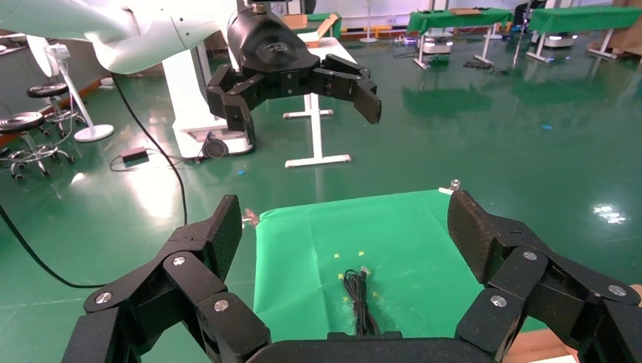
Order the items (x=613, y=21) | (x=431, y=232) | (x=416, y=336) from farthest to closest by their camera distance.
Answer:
(x=613, y=21) → (x=431, y=232) → (x=416, y=336)

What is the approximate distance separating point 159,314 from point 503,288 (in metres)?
0.095

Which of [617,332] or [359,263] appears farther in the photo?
[359,263]

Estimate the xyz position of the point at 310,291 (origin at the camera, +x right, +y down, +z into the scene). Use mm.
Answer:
(-27, 229, 710)

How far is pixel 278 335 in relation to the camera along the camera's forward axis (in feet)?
2.058

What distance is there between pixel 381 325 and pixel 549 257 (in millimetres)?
593

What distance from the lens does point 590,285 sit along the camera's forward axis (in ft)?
0.291

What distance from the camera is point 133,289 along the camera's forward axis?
89 mm

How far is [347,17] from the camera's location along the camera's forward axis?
5043 mm

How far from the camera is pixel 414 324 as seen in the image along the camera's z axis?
24.93 inches

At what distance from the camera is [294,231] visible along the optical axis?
34.11 inches

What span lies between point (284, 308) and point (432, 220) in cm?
45.9

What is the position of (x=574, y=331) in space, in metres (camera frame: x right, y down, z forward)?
(0.072, 0.042, 0.093)

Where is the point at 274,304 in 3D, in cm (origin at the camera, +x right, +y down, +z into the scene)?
(-10.1, 24.8, 68.6)

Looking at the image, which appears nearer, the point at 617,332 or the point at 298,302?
the point at 617,332

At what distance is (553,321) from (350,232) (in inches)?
30.28

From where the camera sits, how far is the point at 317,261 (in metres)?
0.780

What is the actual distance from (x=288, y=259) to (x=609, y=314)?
740 millimetres

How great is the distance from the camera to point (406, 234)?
847mm

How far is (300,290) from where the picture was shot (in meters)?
0.713

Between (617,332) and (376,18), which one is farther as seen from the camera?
(376,18)

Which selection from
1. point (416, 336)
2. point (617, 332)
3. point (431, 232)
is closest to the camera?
point (617, 332)

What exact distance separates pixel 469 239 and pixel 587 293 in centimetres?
4.5
